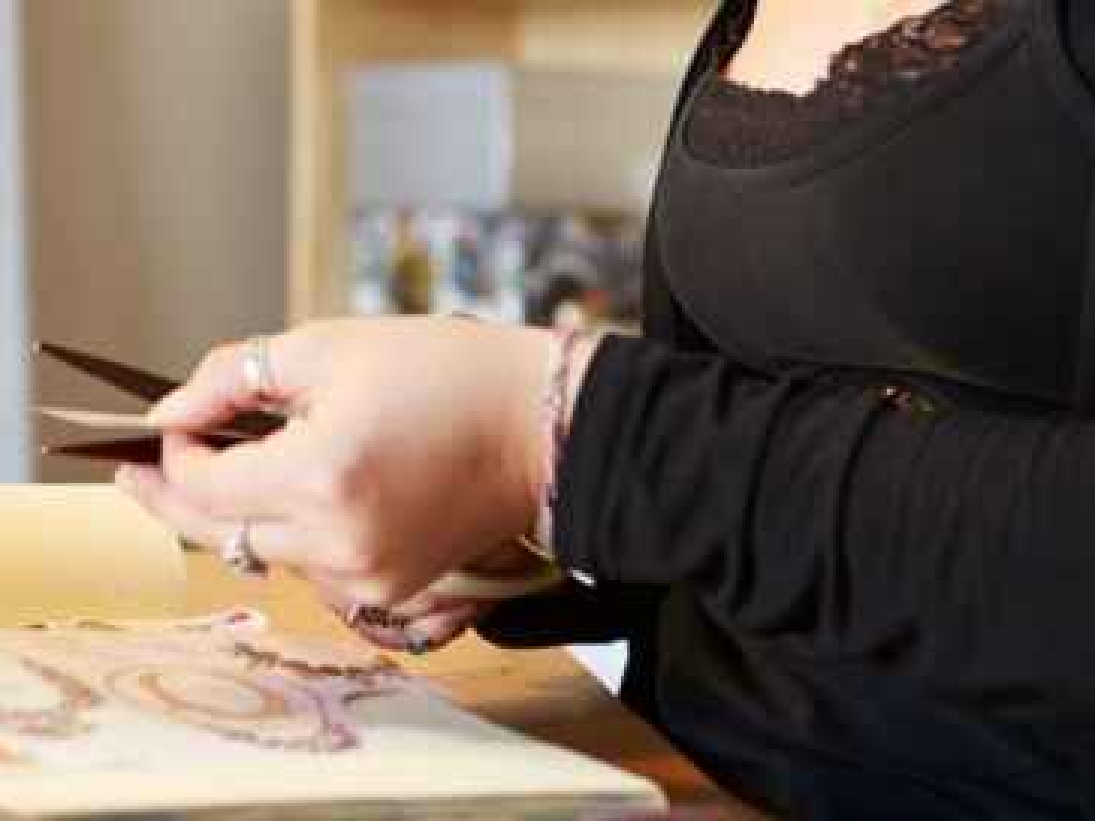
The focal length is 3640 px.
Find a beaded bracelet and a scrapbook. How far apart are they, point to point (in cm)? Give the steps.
Beaded bracelet: at (556, 433), depth ≈ 96.5 cm
Scrapbook: at (149, 741), depth ≈ 92.3 cm
Gap in the image plane ≈ 13.0 cm
Depth gap = 96.5 − 92.3 = 4.2 cm
Distance = √(gap in the image plane² + depth gap²) = √(13.0² + 4.2²) = 13.7 cm
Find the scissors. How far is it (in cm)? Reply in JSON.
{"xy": [224, 439], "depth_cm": 101.2}
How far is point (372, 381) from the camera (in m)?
0.943
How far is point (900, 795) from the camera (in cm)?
106.8
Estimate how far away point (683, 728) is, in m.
1.162
